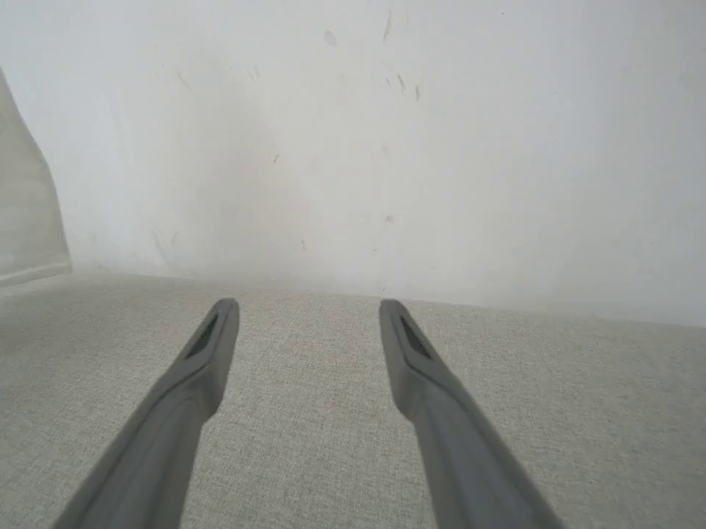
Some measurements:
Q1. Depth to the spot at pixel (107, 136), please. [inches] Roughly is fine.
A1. The distance between the camera and the spot at pixel (107, 136) comes out to 21 in.

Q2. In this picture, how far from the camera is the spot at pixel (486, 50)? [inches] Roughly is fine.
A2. The distance from the camera to the spot at pixel (486, 50) is 15 in.

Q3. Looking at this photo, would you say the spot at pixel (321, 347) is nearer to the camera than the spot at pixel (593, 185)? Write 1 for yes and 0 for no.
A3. 1

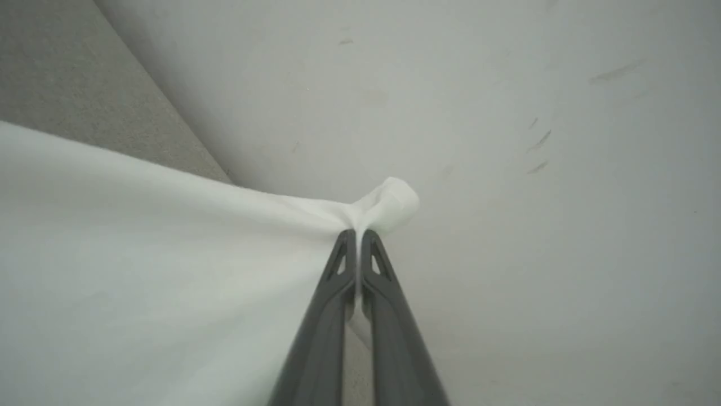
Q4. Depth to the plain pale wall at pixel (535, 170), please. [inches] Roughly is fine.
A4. The distance between the camera and the plain pale wall at pixel (535, 170) comes out to 8 in.

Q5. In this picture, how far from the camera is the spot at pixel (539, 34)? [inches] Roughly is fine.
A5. The distance from the camera to the spot at pixel (539, 34) is 7 in.

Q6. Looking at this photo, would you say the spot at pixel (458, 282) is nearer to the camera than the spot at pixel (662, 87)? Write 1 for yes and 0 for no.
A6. 0

